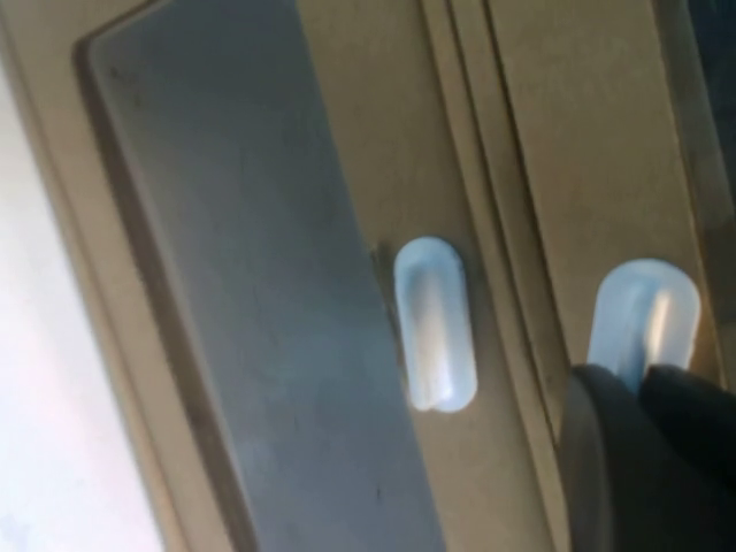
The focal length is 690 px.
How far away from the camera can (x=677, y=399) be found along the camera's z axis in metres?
0.101

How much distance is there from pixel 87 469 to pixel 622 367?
160 millimetres

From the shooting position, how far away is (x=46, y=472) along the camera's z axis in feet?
0.665

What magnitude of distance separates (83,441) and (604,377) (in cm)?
16.4

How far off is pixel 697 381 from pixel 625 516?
0.174ft

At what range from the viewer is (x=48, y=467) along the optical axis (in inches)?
8.01

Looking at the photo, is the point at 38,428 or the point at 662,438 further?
the point at 38,428

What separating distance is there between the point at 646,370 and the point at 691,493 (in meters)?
0.057

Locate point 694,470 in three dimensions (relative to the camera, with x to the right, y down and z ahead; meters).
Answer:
(0.036, 0.020, 0.075)

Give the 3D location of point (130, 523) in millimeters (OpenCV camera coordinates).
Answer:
(-71, 75, 219)

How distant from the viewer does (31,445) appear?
201 mm

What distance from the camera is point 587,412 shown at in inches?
3.87

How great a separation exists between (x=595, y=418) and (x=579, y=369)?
0.85 inches

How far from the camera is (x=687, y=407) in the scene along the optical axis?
9.9cm

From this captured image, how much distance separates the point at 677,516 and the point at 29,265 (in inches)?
7.64

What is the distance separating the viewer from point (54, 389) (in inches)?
8.19

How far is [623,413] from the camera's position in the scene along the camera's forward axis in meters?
0.092

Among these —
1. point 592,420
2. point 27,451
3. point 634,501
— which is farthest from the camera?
point 27,451

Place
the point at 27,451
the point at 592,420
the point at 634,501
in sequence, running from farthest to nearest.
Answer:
the point at 27,451 → the point at 592,420 → the point at 634,501

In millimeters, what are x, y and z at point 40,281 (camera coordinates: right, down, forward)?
(-95, -1, 209)

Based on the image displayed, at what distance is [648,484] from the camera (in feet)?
0.231

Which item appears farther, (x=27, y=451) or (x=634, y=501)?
(x=27, y=451)
